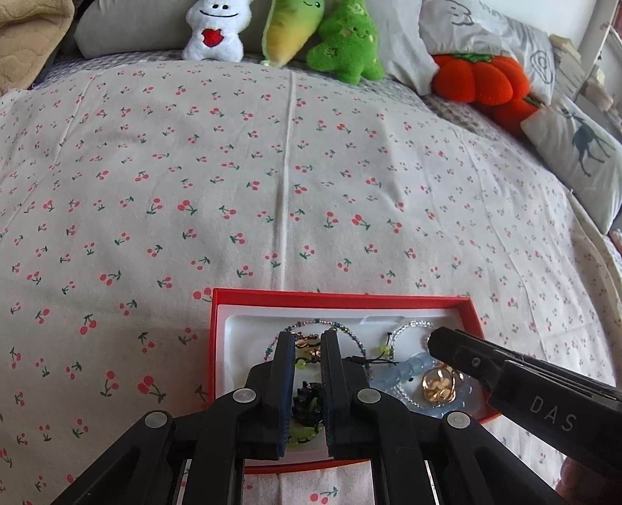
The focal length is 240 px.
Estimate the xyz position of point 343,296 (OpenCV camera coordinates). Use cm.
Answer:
(1.9, 2.0, 16.4)

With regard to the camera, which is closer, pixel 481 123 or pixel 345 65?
pixel 345 65

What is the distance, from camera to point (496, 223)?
35.6 centimetres

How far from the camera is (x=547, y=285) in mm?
308

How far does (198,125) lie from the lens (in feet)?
0.94

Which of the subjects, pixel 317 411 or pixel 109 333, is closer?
pixel 317 411

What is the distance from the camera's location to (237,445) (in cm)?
6.1

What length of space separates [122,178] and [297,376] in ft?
0.81

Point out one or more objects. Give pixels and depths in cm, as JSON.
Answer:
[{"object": "small gold earring", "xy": [306, 343], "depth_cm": 15.6}, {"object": "red box", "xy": [342, 301], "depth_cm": 16.7}, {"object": "cherry-print sheet", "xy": [271, 175], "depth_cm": 28.3}]

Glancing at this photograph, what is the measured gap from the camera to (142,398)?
13.9 centimetres

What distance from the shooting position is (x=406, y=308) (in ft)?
0.60

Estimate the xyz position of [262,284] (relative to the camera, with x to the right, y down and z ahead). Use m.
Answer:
(-0.037, 0.017, 0.211)

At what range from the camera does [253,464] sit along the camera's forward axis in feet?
0.35

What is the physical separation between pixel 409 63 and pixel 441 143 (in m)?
0.36

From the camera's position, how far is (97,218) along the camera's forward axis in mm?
202

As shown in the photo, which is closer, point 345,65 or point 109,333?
point 109,333

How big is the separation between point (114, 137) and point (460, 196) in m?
0.47

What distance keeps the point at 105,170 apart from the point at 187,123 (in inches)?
4.39
